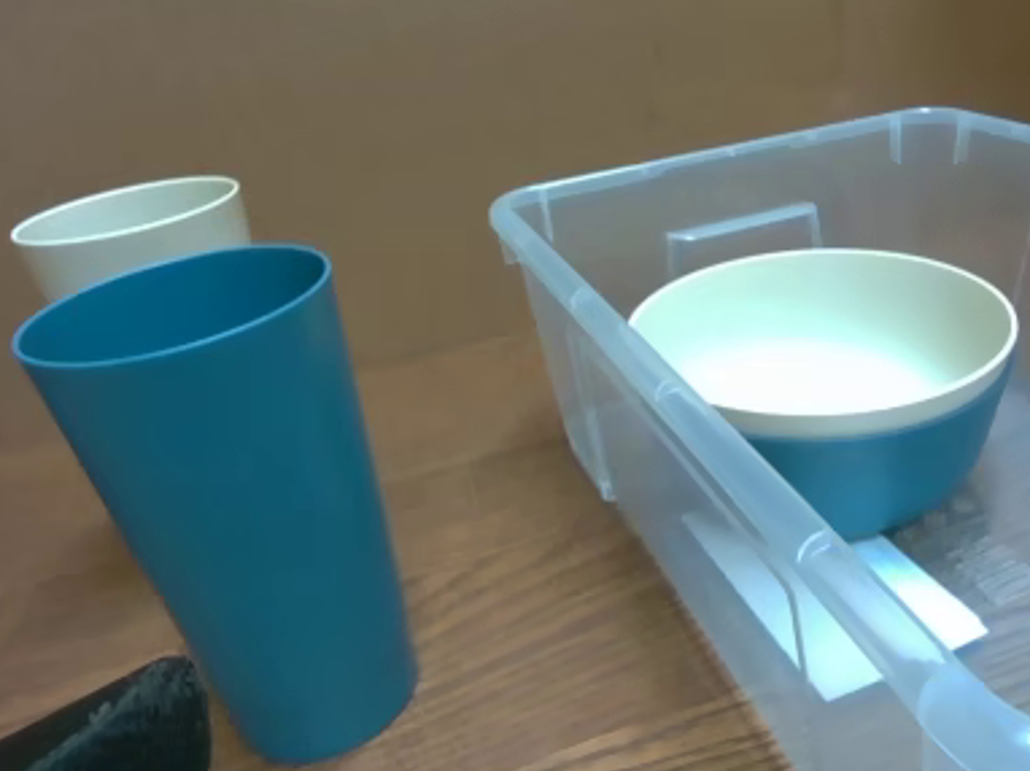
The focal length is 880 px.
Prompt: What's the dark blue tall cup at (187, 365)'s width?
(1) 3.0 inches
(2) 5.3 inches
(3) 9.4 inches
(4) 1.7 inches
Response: (1)

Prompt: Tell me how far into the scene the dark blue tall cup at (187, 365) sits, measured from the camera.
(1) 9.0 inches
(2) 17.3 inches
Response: (1)

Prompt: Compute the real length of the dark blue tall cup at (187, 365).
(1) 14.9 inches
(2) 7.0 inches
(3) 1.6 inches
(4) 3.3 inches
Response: (2)

